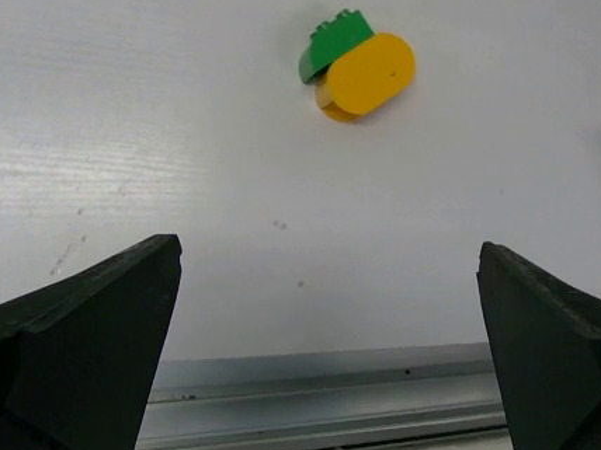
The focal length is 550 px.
In the direction the gripper is pointing, how far off is the yellow rounded plastic brick?
[A] 8.8cm [B] 5.9cm [C] 19.4cm [D] 13.1cm
-> C
is it lined up with the green lego seen at column 337, row 35 within 4cm or not
[A] No [B] Yes
-> A
The green lego seen at column 337, row 35 — how far ahead of the fingertips along the approach axis?
[A] 10.8cm [B] 20.6cm
-> B
Need to know: does aligning with the yellow rounded plastic brick require a leftward move of the jaws?
[A] Yes [B] No
-> B
